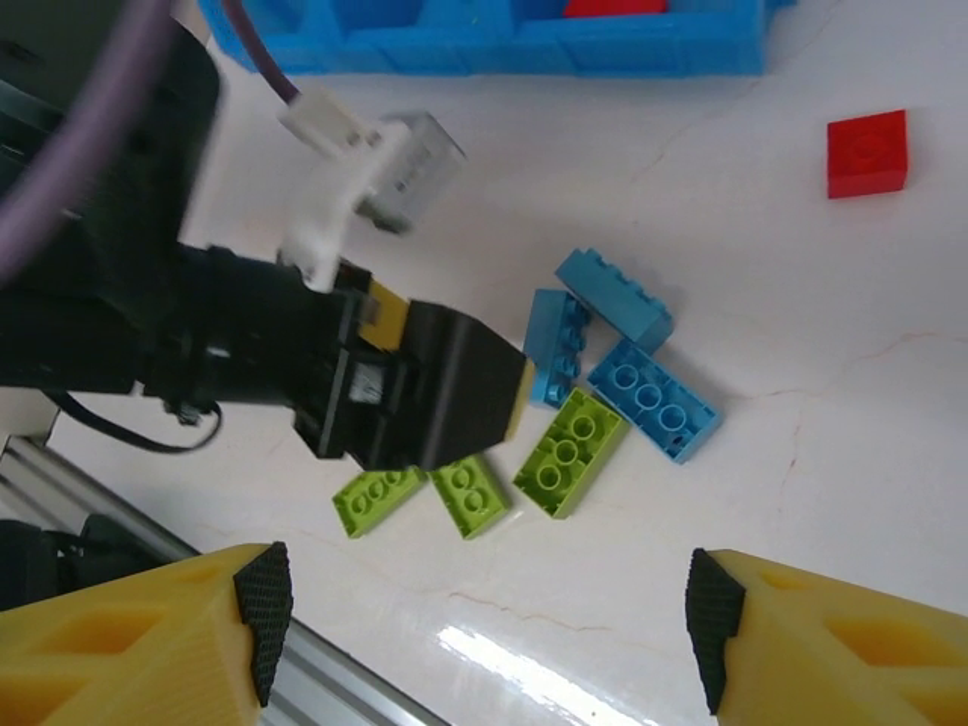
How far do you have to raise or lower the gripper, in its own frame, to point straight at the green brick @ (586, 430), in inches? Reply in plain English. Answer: In the gripper frame, the vertical correction needed to align with the green brick @ (586, 430) is 4.1 in down.
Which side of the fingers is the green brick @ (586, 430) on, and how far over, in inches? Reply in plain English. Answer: The sideways correction needed to align the end effector with the green brick @ (586, 430) is 2.1 in to the right.
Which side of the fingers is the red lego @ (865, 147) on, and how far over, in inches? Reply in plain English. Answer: The sideways correction needed to align the end effector with the red lego @ (865, 147) is 7.0 in to the right.
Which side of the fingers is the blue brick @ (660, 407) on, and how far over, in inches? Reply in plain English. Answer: The sideways correction needed to align the end effector with the blue brick @ (660, 407) is 3.4 in to the right.
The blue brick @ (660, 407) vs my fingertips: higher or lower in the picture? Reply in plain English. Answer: In the picture, the blue brick @ (660, 407) appears higher than the fingertips.
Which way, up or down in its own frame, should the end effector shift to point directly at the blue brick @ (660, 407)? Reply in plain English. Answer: To aim directly at the blue brick @ (660, 407), the end effector must shift, in its own frame, down.
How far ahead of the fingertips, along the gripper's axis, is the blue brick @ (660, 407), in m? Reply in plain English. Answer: Along the tool axis, the blue brick @ (660, 407) sits beyond the tool tip by 0.190 m.
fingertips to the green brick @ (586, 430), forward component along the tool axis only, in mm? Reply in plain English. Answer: The gripper's remaining advance to be level with the green brick @ (586, 430) is 203 mm.
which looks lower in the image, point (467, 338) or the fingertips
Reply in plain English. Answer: The fingertips are lower in the image.
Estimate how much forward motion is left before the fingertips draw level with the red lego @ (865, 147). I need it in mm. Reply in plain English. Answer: To be level with the red lego @ (865, 147), the gripper must still advance 225 mm.
